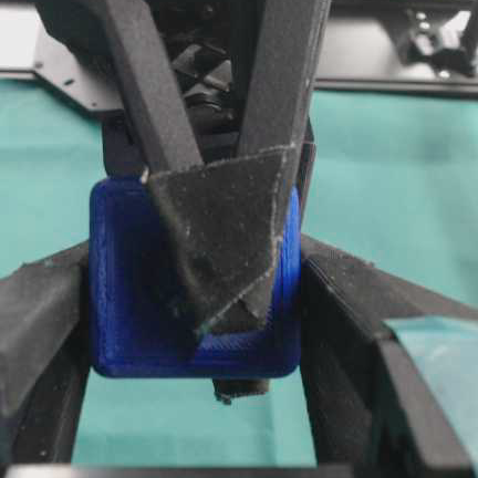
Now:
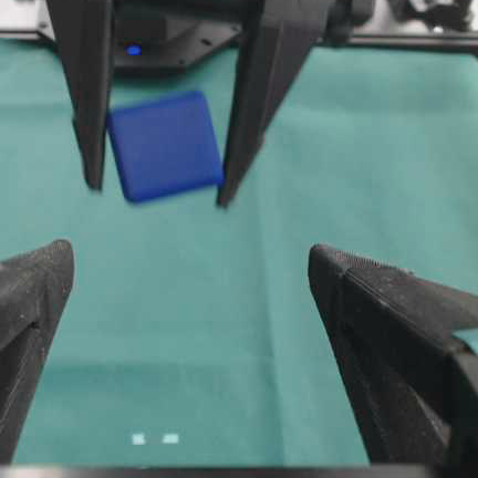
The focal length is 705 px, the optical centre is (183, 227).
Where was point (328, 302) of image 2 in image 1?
on the gripper
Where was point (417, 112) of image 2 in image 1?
[423, 162]
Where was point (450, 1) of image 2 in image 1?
[457, 45]
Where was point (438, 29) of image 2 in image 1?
[444, 73]
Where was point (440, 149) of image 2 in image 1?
[447, 202]
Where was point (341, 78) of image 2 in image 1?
[344, 124]
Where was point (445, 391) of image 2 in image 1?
on the gripper
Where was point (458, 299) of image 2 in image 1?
on the gripper
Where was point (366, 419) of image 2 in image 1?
on the gripper
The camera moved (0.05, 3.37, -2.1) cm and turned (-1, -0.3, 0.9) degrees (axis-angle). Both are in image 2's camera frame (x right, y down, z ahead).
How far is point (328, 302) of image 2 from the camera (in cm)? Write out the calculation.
Match in image 1: it moves with the camera, so can't triangulate
Depth by eye ≈ 15.3 cm
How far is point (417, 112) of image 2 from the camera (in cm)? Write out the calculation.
Match in image 1: (423, 162)
Lens distortion: small
Corrected for the turn = (423, 162) rotated by (1, 0.3, -0.9) degrees = (426, 146)
Disparity in y = 146 − 112 = 34 px
Pixels from centre = 146 − 227 = -81 px
Depth = (focal length × move down − pixels from centre × move ahead) / disparity = (705 × 3.37 − (-81) × (-2.1)) / 34 = (2375.85 − 170.1) / 34 = 2205.75 / 34 = 64.9 cm
